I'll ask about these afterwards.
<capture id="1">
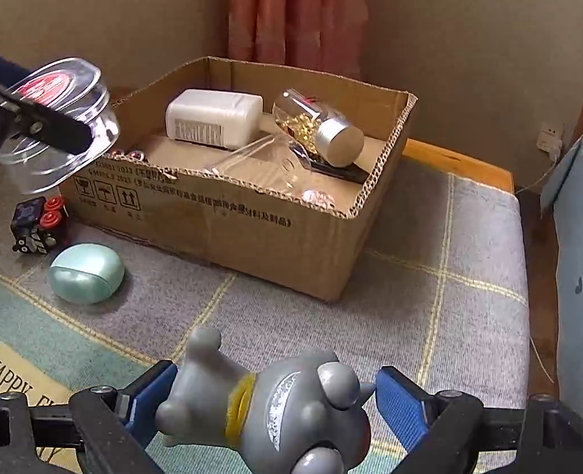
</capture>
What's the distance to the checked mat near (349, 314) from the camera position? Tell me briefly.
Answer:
0.278 m.
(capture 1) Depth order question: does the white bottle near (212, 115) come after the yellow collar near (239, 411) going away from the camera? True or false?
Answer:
True.
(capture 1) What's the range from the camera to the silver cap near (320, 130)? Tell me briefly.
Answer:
The camera is 0.343 m from the silver cap near (320, 130).
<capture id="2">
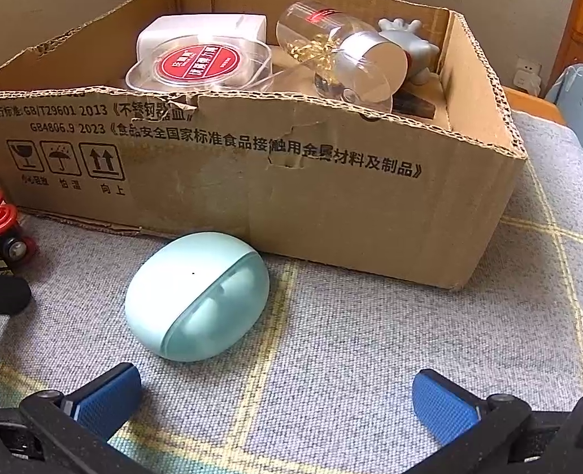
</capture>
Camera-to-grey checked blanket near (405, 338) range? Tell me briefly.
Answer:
Close to 0.162 m.
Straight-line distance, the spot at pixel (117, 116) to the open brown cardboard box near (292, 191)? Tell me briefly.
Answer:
I get 0.073 m.
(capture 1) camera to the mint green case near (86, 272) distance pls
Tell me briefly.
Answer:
The depth is 0.265 m.
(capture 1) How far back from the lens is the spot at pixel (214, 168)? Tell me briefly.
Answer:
0.365 m or so.
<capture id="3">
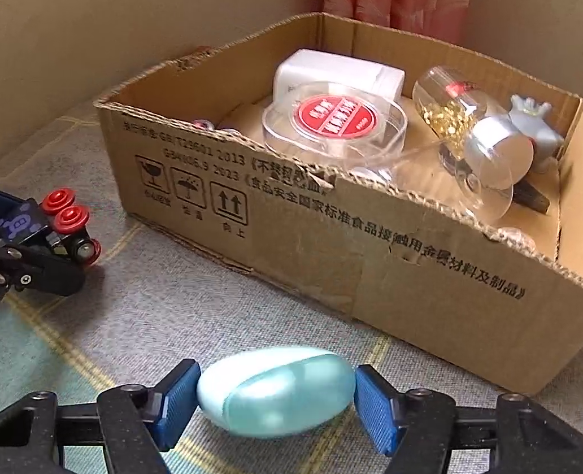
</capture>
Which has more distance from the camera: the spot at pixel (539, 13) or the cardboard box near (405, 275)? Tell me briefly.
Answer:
I think the spot at pixel (539, 13).
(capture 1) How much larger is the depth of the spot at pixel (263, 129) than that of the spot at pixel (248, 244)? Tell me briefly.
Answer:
0.167 m, approximately.
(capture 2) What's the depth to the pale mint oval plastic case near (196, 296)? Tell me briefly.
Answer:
Somewhere near 0.143 m.
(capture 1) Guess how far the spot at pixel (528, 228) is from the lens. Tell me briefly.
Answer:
Estimated at 1.236 m.
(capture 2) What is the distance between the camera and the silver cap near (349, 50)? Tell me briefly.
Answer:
I'd say 0.215 m.
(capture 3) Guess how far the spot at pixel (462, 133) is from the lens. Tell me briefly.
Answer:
Depth: 0.231 m.
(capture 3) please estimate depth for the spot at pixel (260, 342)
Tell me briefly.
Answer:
Around 0.186 m.
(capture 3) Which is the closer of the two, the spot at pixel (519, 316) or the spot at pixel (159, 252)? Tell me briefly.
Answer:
The spot at pixel (519, 316) is nearer.
